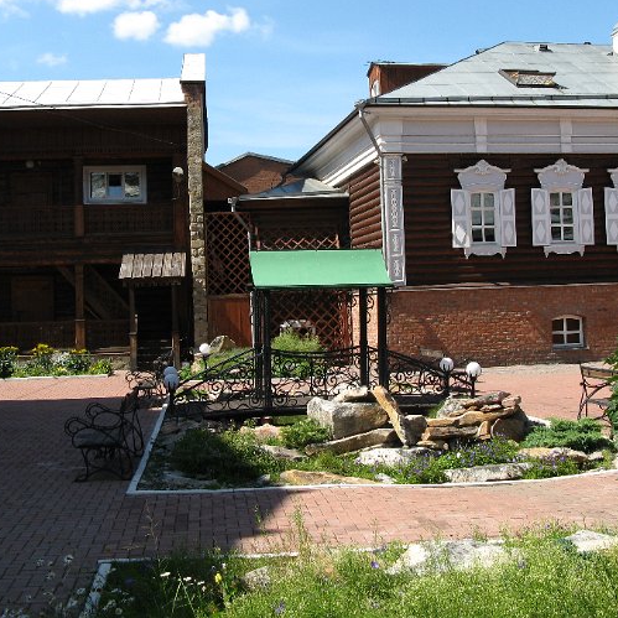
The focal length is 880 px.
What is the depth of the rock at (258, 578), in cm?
537.5
